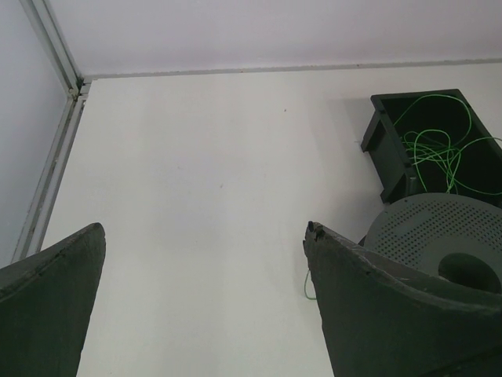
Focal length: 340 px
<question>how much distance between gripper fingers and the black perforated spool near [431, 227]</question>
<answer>Approximately 318 mm</answer>
